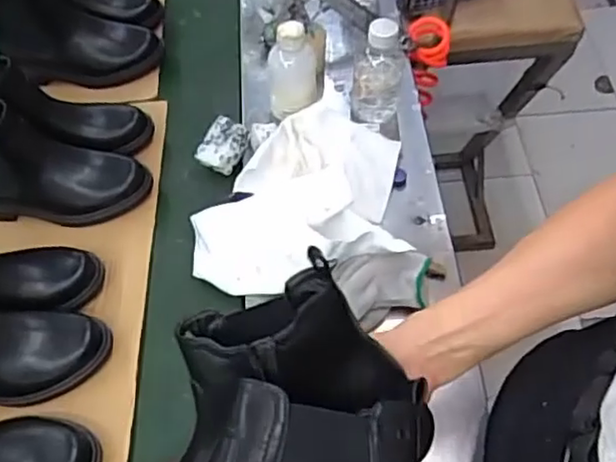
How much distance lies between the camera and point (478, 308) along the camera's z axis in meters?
0.475

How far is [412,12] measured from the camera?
975mm

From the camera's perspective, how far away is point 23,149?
2.368 ft

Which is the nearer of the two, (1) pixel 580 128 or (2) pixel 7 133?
(2) pixel 7 133

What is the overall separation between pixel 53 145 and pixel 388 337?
490 mm

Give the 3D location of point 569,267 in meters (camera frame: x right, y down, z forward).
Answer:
(0.179, 0.025, 0.451)

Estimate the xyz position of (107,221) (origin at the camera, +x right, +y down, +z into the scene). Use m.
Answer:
(-0.251, -0.012, 0.767)

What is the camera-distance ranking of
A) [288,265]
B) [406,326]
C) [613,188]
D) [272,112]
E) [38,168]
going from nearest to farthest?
[613,188], [406,326], [288,265], [38,168], [272,112]

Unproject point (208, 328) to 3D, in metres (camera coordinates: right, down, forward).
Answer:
(-0.069, 0.067, 0.429)

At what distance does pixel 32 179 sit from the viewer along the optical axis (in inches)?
28.58

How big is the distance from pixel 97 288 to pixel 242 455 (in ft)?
1.397

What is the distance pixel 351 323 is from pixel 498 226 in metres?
1.487

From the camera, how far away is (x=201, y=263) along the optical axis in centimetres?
71.2

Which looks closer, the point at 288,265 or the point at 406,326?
the point at 406,326

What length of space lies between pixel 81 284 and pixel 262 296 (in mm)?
209

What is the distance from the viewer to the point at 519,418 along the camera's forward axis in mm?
475

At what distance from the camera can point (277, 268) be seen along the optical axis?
660 mm

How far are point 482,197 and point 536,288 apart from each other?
1285 mm

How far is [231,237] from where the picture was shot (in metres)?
0.703

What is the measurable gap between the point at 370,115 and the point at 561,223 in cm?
38.2

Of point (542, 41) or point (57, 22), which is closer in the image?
point (57, 22)

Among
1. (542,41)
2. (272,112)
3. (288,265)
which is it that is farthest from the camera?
(542,41)

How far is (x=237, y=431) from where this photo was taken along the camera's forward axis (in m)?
0.348
